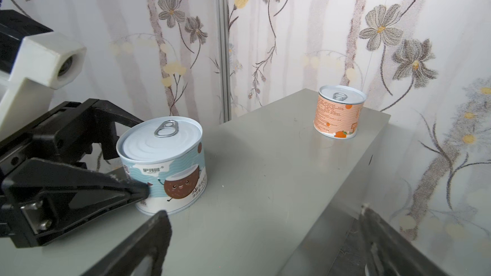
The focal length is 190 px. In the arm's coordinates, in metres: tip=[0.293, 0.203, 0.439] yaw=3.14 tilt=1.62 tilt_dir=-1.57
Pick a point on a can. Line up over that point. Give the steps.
Can: pixel (160, 151)
Where the gripper would land: below the image
Error right in the image ≈ -0.093 m
Error up in the image ≈ 0.083 m
Image right, in the arm's axes = (cos(yaw), sin(yaw)) = (cos(3.14), sin(3.14)) = (-1.000, 0.002)
Image up, in the arm's axes = (-sin(yaw), cos(yaw)) = (-0.002, -1.000)
Move = error right × image right + error up × image up = -0.093 × (-1.000, 0.002) + 0.083 × (-0.002, -1.000) = (0.093, -0.083) m
Goal = tip + move = (0.293, 0.203) + (0.093, -0.083) = (0.386, 0.120) m
Length of the move = √(0.093² + (-0.083)²) = 0.125 m
Already lined up (within 0.02 m)? 0.125 ≥ 0.02, so no
